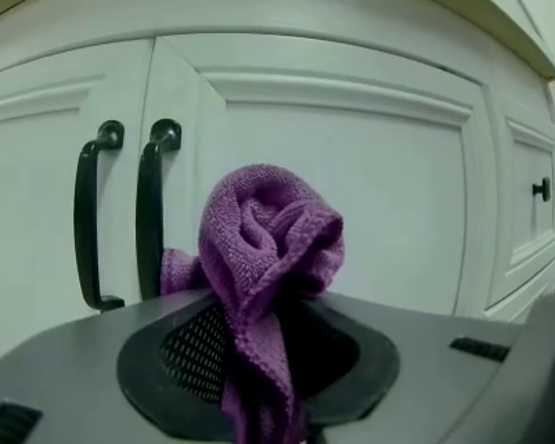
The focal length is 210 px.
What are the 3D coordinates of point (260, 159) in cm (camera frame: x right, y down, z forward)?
(-0.9, -3.5, 11.3)

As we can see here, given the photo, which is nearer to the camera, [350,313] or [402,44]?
[350,313]

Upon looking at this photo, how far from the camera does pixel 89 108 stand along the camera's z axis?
87 millimetres

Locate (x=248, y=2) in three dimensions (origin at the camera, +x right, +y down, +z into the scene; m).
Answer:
(-0.015, -0.147, 0.092)

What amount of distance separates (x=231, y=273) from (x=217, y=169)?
5.7 centimetres

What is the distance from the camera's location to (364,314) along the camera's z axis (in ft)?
0.25

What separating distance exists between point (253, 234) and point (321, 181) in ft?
0.18

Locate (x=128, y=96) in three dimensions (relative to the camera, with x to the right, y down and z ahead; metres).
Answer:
(-0.089, -0.073, 0.090)

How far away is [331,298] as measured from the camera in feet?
0.32

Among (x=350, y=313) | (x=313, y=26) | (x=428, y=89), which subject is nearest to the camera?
(x=350, y=313)

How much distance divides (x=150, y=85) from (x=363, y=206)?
15.1cm

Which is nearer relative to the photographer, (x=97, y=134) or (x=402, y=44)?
(x=97, y=134)

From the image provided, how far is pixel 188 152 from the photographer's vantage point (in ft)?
0.33

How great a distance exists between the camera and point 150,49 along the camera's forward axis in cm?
8.8

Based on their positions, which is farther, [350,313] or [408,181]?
[408,181]

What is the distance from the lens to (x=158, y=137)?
0.303ft

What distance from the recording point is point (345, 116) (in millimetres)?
119

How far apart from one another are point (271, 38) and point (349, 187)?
0.11 metres

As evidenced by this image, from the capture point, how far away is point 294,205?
100 mm

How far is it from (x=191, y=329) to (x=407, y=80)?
0.20m

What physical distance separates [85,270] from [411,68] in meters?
0.25

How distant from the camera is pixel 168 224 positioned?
0.10 meters

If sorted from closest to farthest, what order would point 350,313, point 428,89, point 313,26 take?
point 350,313 < point 313,26 < point 428,89
